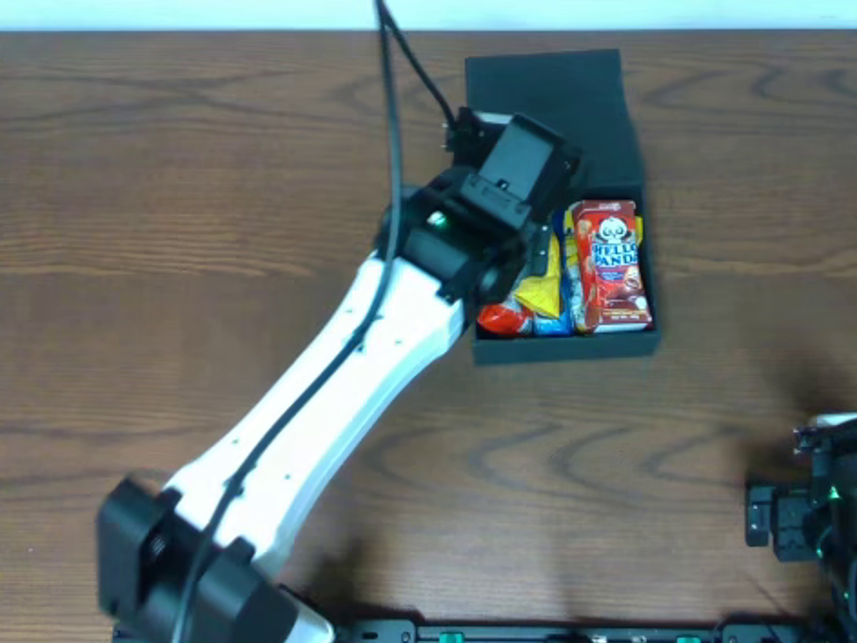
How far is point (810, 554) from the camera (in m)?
0.743
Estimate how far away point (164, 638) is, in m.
0.448
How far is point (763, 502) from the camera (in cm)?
74.9
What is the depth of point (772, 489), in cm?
74.6
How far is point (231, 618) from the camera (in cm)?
39.6
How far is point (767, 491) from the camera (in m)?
0.746
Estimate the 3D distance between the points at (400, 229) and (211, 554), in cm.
21.6
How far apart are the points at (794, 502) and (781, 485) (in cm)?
2.0
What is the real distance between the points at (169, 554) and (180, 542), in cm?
1.0
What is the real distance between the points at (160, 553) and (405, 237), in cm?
22.5
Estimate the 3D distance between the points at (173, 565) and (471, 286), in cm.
22.7
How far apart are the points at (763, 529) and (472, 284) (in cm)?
42.1
